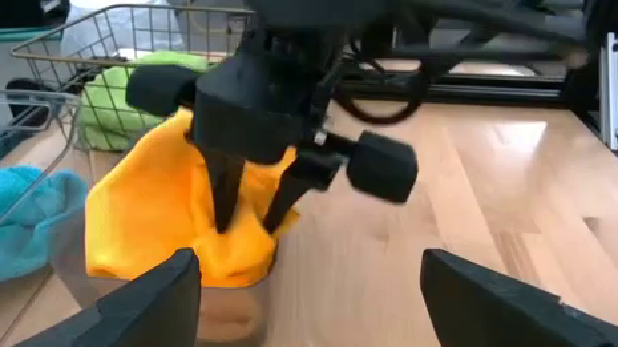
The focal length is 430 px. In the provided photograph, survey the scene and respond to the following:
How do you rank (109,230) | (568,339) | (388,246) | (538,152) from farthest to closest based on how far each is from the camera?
(538,152) > (388,246) > (109,230) > (568,339)

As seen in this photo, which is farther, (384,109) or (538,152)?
(384,109)

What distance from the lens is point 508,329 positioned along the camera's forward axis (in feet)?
0.245

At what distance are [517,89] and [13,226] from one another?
2.150ft

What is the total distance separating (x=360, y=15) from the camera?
170 mm

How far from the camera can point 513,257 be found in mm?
387

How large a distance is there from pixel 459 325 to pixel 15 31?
169.20 inches

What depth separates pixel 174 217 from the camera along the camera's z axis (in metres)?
0.270

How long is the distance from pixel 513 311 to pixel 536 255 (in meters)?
0.360

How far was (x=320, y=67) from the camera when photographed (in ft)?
0.770

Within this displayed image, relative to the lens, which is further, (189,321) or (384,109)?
(384,109)

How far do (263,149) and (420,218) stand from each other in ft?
0.867

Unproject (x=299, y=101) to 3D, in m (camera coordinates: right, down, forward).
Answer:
(-0.005, -0.034, 0.211)

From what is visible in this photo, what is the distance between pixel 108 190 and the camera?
25.6 centimetres

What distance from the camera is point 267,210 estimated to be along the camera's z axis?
11.03 inches

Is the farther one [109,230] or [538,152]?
[538,152]

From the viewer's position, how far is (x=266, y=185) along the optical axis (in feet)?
0.942

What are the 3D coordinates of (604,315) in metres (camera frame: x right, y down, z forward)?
(0.224, 0.109, 0.338)

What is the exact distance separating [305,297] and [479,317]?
266 millimetres

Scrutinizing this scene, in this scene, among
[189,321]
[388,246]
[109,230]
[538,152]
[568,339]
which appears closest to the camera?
[568,339]

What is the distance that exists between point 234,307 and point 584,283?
0.964ft

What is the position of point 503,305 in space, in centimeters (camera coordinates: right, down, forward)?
(3.4, 2.3, 7.6)

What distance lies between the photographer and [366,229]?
1.344 ft
